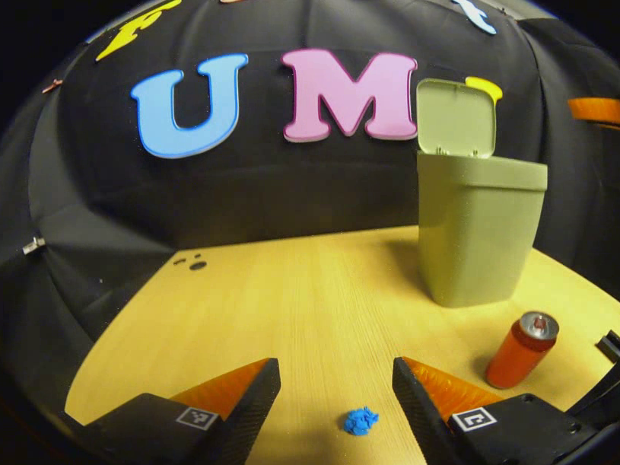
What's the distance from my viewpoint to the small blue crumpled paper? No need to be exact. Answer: 0.17 m.
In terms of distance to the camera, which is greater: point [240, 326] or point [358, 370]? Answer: Point [240, 326].
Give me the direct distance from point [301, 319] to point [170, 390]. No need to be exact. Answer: 0.26 m.
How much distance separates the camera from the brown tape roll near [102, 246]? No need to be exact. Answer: Not in frame.
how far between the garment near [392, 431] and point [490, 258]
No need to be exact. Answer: Not in this picture.
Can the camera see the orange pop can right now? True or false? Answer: True.
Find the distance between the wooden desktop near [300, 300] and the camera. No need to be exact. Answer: 0.44 m.
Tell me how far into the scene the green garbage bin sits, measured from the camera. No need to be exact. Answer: 0.29 m.
